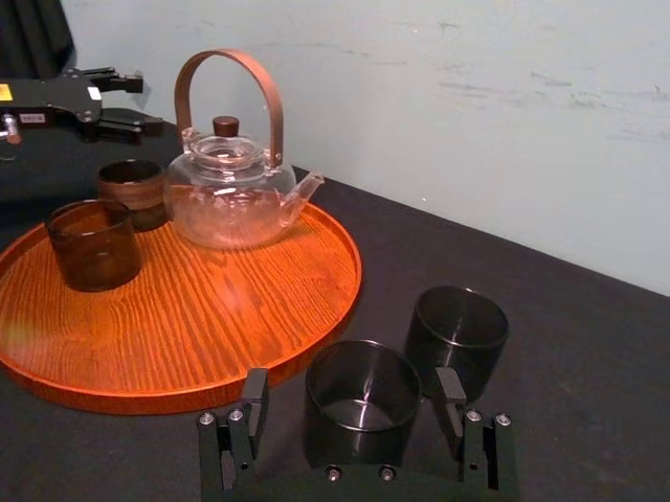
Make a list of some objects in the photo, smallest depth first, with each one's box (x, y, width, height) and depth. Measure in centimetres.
- dark glass cup: [304, 341, 117, 126], 28.1 cm
- dark glass cup: [405, 286, 104, 117], 32.1 cm
- round wooden tray: [0, 205, 362, 209], 32.3 cm
- dark glass cup: [46, 200, 95, 92], 33.2 cm
- clear glass teapot: [165, 49, 158, 200], 39.9 cm
- dark glass cup: [97, 159, 71, 72], 41.4 cm

